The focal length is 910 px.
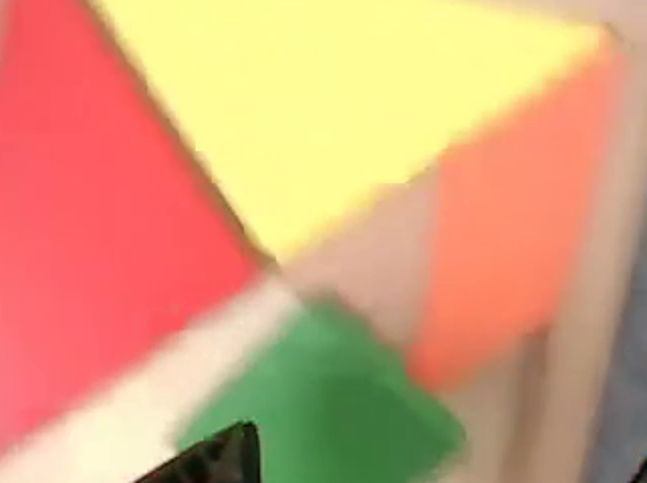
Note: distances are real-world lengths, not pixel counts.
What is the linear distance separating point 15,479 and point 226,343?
46 millimetres

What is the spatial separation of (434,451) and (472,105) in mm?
61

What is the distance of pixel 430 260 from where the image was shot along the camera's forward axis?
0.165 metres

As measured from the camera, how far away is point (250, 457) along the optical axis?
119mm

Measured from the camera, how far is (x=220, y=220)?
0.524 feet

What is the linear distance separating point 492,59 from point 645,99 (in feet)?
0.098

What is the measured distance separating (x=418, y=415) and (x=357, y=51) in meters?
0.064

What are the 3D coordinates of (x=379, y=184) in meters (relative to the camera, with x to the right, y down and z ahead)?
(0.010, -0.010, 0.163)

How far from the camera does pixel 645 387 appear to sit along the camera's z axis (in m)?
0.176

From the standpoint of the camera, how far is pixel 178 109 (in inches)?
6.25

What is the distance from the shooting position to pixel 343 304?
164 millimetres

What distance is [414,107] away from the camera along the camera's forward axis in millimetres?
164

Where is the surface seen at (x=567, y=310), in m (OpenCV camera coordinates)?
(0.044, 0.013, 0.168)

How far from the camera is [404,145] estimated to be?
6.44 inches

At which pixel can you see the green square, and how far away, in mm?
(335, 425), 155 mm
